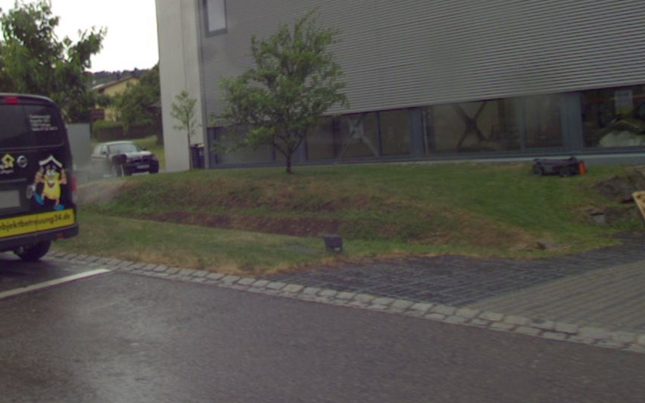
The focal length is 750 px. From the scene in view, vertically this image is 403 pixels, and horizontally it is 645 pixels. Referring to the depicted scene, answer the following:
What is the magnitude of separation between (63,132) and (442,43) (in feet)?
45.6

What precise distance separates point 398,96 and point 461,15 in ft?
8.68

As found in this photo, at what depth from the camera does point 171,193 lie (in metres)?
18.3

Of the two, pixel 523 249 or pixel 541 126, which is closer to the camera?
pixel 523 249

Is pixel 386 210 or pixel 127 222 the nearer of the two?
pixel 127 222

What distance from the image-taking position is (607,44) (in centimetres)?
1754

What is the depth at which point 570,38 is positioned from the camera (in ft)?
58.9

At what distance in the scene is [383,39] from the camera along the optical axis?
2081cm

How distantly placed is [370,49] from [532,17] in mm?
4409

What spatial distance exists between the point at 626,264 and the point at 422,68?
11.7 m

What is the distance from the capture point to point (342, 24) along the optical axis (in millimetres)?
21552

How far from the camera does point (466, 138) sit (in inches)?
1300

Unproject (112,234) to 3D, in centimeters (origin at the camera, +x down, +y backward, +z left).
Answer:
(44, -970, 277)

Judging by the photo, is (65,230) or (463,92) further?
(463,92)

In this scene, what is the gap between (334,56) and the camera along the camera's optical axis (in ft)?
60.9

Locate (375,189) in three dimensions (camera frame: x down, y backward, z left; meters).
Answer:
(-0.24, -15.60, -1.01)

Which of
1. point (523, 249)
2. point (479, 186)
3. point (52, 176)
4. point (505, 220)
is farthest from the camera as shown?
point (479, 186)

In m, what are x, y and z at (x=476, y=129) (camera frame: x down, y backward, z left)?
(-3.00, -33.07, -6.25)

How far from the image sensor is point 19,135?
23.0ft

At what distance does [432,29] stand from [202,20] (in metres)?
8.72

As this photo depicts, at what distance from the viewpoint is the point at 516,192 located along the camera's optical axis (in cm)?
1530

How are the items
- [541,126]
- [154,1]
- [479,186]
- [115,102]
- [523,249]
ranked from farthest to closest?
[541,126]
[154,1]
[479,186]
[115,102]
[523,249]

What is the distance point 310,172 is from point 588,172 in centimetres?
587
